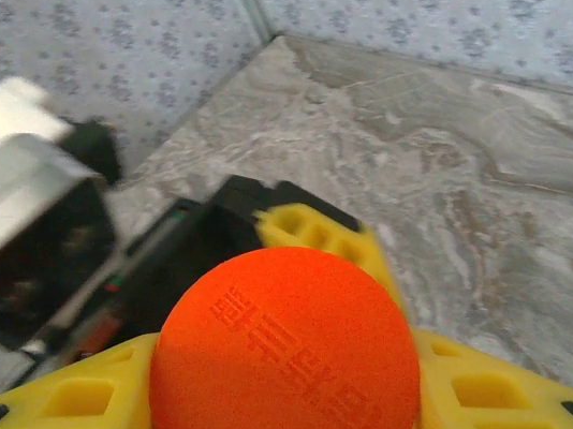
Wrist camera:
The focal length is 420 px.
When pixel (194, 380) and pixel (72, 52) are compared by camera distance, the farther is pixel (72, 52).
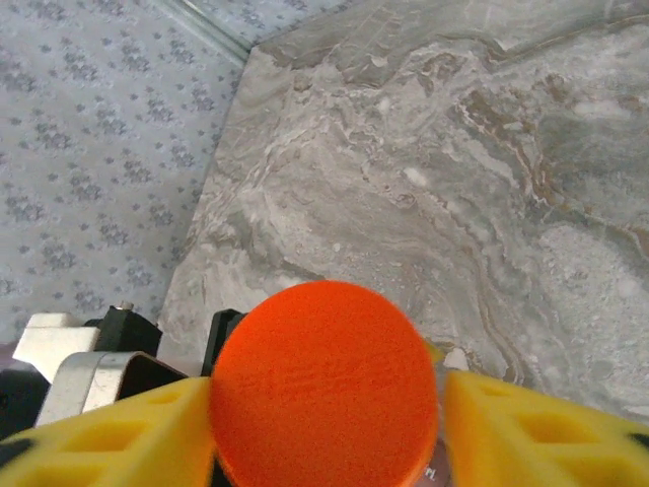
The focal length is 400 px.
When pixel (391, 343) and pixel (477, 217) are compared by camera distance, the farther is pixel (477, 217).
